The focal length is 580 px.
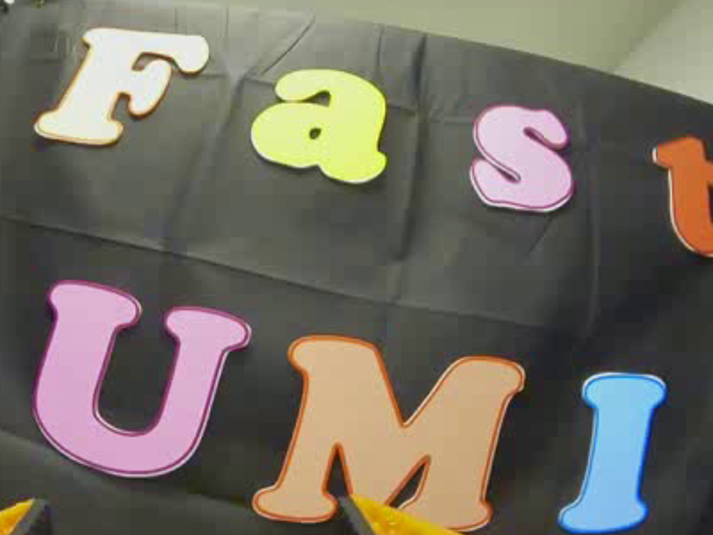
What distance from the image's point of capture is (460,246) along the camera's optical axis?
0.852 metres

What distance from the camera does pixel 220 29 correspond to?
1.023 meters

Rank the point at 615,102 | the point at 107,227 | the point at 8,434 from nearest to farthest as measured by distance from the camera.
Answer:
1. the point at 8,434
2. the point at 107,227
3. the point at 615,102

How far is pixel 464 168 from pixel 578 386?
1.407ft

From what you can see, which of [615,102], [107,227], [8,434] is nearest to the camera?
[8,434]

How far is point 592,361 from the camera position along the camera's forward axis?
79.4 centimetres

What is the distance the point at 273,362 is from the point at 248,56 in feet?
2.149

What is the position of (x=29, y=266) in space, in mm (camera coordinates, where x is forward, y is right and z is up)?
(751, -491, -5)

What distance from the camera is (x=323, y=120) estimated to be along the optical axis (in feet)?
3.050

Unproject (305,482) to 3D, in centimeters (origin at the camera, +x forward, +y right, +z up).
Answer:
(67.4, -5.0, -31.0)

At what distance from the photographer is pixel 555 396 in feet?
2.513

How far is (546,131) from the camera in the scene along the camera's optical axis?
963 millimetres

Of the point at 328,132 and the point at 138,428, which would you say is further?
the point at 328,132

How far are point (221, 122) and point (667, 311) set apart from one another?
2.757 feet

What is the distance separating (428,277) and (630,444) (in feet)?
1.428

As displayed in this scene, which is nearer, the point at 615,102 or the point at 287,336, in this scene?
the point at 287,336

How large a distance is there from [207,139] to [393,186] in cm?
31.9

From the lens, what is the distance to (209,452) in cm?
67.7

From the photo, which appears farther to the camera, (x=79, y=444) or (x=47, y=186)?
(x=47, y=186)

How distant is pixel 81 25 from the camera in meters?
0.991

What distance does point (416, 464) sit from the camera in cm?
70.0

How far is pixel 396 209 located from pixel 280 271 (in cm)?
21.3

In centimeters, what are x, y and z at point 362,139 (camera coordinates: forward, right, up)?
(92.0, 1.6, 23.8)
